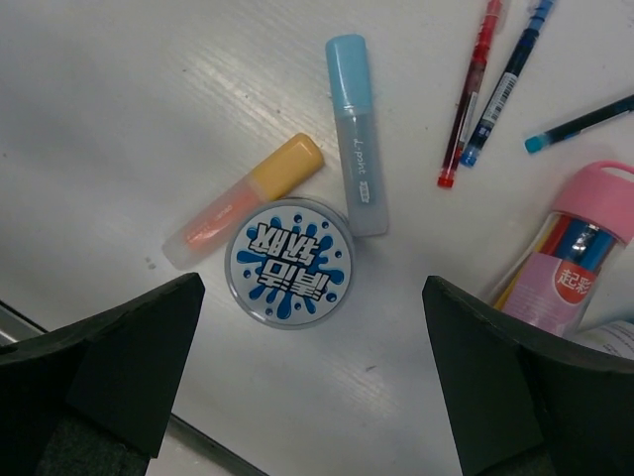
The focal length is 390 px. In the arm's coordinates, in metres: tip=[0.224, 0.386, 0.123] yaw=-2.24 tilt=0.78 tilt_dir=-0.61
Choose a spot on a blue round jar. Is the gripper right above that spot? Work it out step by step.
Blue round jar: at (288, 263)
Spot straight below the gripper: (318, 268)
Gap right in the picture: about -0.015 m
Gap up in the picture: about 0.002 m
Picture right, in the arm's axes = (cos(yaw), sin(yaw)) = (cos(-2.24), sin(-2.24)) = (-0.620, -0.784)
Picture up, in the arm's axes = (-sin(yaw), cos(yaw)) = (0.784, -0.620)
Move = gap right * picture right + gap up * picture up = -0.015 * (-0.620, -0.784) + 0.002 * (0.784, -0.620) = (0.011, 0.011) m
Goal = tip + move = (0.224, 0.386) + (0.011, 0.011) = (0.235, 0.397) m
Distance to move = sqrt(0.011^2 + 0.011^2) = 0.016 m
Lined up (within 0.02 m)? 0.016 < 0.02, so yes
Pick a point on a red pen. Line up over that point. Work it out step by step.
Red pen: at (471, 94)
Spot straight below the gripper: (318, 268)
Gap right in the picture: about 0.087 m
Gap up in the picture: about 0.095 m
Picture right, in the arm's axes = (cos(yaw), sin(yaw)) = (cos(-2.24), sin(-2.24)) = (-0.620, -0.784)
Picture up, in the arm's axes = (-sin(yaw), cos(yaw)) = (0.784, -0.620)
Move = gap right * picture right + gap up * picture up = 0.087 * (-0.620, -0.784) + 0.095 * (0.784, -0.620) = (0.021, -0.127) m
Goal = tip + move = (0.224, 0.386) + (0.021, -0.127) = (0.245, 0.259) m
Distance to move = sqrt(0.021^2 + (-0.127)^2) = 0.129 m
Lined up before moving (within 0.02 m)? 0.129 >= 0.02, so no
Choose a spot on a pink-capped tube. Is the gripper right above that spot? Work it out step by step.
Pink-capped tube: at (575, 248)
Spot straight below the gripper: (318, 268)
Gap right in the picture: about 0.138 m
Gap up in the picture: about 0.006 m
Picture right, in the arm's axes = (cos(yaw), sin(yaw)) = (cos(-2.24), sin(-2.24)) = (-0.620, -0.784)
Picture up, in the arm's axes = (-sin(yaw), cos(yaw)) = (0.784, -0.620)
Move = gap right * picture right + gap up * picture up = 0.138 * (-0.620, -0.784) + 0.006 * (0.784, -0.620) = (-0.081, -0.112) m
Goal = tip + move = (0.224, 0.386) + (-0.081, -0.112) = (0.143, 0.274) m
Distance to move = sqrt((-0.081)^2 + (-0.112)^2) = 0.138 m
Lined up (within 0.02 m)? 0.138 >= 0.02, so no
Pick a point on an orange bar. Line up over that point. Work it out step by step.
Orange bar: at (243, 201)
Spot straight below the gripper: (318, 268)
Gap right in the picture: about -0.050 m
Gap up in the picture: about 0.032 m
Picture right, in the arm's axes = (cos(yaw), sin(yaw)) = (cos(-2.24), sin(-2.24)) = (-0.620, -0.784)
Picture up, in the arm's axes = (-sin(yaw), cos(yaw)) = (0.784, -0.620)
Move = gap right * picture right + gap up * picture up = -0.050 * (-0.620, -0.784) + 0.032 * (0.784, -0.620) = (0.056, 0.019) m
Goal = tip + move = (0.224, 0.386) + (0.056, 0.019) = (0.280, 0.405) m
Distance to move = sqrt(0.056^2 + 0.019^2) = 0.059 m
Lined up before moving (within 0.02 m)? 0.059 >= 0.02, so no
